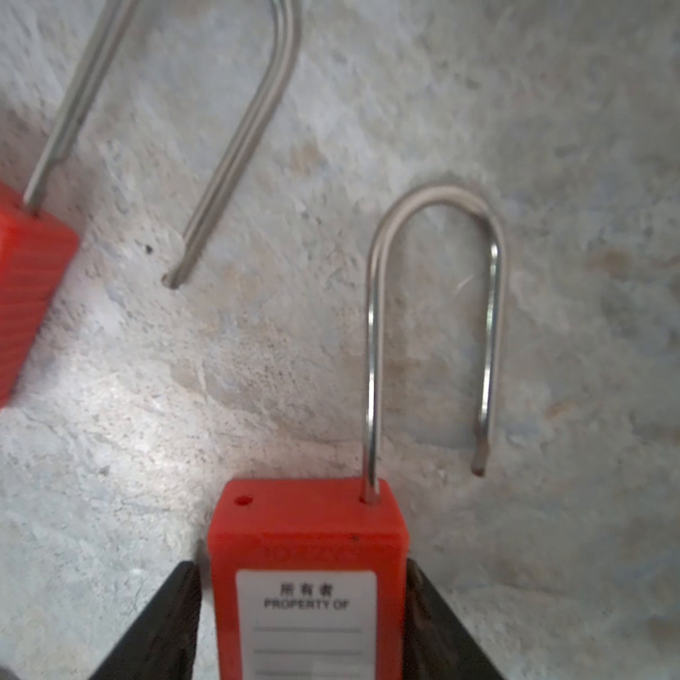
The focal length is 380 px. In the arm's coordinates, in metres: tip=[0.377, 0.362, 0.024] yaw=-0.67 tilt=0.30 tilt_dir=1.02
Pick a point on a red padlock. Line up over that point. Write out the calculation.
Red padlock: pixel (307, 542)
Going straight down, the gripper lands at: (281, 585)
Gap right in the image ≈ 0.005 m
Gap up in the image ≈ 0.022 m
Image right, in the arm's axes = (cos(yaw), sin(yaw)) = (cos(-0.67), sin(-0.67)) = (0.784, -0.621)
Image up, in the arm's axes = (-sin(yaw), cos(yaw)) = (0.621, 0.784)
Move = gap right * image right + gap up * image up = 0.005 * (0.784, -0.621) + 0.022 * (0.621, 0.784) = (0.018, 0.014) m
Target = tip + move = (0.377, 0.362) + (0.018, 0.014) = (0.395, 0.376) m
Distance to move = sqrt(0.018^2 + 0.014^2) = 0.023 m
Lined up to begin with (within 0.02 m)? 0.023 >= 0.02, so no
